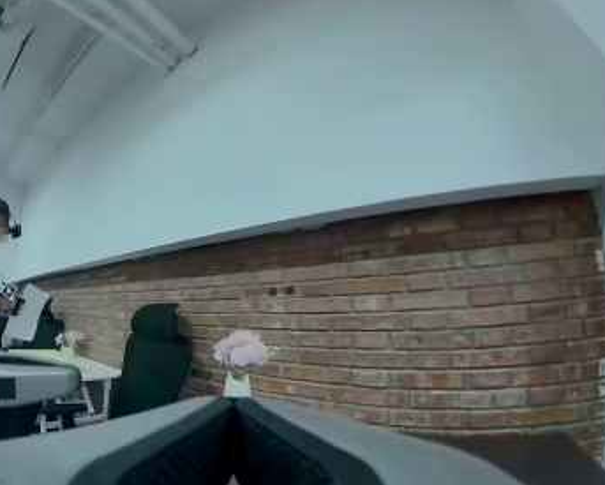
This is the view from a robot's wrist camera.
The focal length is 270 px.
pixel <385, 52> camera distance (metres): 0.95
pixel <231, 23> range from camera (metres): 1.45
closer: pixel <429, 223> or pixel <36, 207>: pixel <429, 223>
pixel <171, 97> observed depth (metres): 1.47
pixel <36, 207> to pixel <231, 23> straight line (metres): 3.17
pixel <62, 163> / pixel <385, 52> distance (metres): 3.18
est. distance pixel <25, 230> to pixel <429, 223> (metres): 4.31
